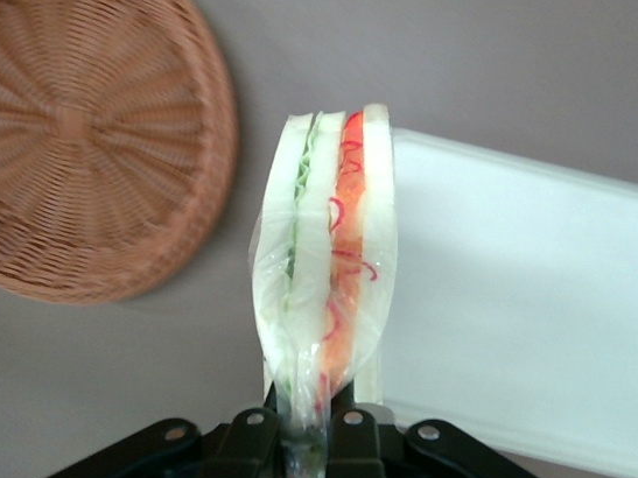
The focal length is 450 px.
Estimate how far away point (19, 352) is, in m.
0.450
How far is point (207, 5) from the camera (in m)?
0.376
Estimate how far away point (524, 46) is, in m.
0.374
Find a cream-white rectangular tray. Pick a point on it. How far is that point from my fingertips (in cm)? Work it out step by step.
Where the fingertips would meet: at (318, 382), depth ≈ 16.3 cm
Cream-white rectangular tray: at (554, 325), depth ≈ 41.9 cm
Forward = object depth - fingertip depth = 41.9 - 16.3 = 25.6 cm
Right of the fingertips ≈ 20.1 cm
Down from the fingertips ≈ 2.9 cm
Total distance = sqrt(forward^2 + right^2 + down^2) = sqrt(25.6^2 + 20.1^2 + 2.9^2) = 32.7 cm
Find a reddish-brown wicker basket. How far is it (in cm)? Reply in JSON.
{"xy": [106, 126], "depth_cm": 38.8}
